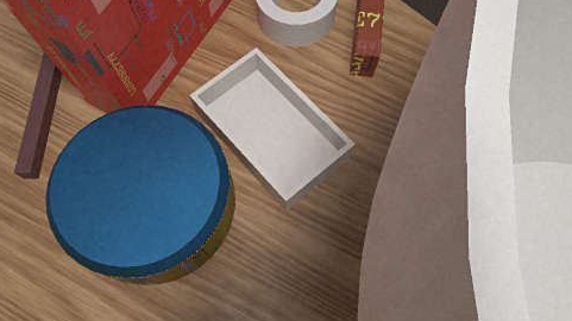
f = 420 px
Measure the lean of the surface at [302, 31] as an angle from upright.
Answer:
0°.
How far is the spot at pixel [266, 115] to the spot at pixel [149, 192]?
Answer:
83 millimeters.
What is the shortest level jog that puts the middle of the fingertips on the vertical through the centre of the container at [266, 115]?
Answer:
118 millimeters.
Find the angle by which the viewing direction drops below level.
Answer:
66°.
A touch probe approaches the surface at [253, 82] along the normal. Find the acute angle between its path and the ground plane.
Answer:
89°.
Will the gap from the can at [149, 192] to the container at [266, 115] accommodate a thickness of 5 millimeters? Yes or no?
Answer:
Yes.
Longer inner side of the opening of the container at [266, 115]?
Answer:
73 millimeters.
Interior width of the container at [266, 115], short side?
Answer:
41 millimeters.
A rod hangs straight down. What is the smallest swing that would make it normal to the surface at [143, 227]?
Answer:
0°.
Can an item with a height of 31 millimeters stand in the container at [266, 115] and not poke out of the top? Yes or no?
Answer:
No.
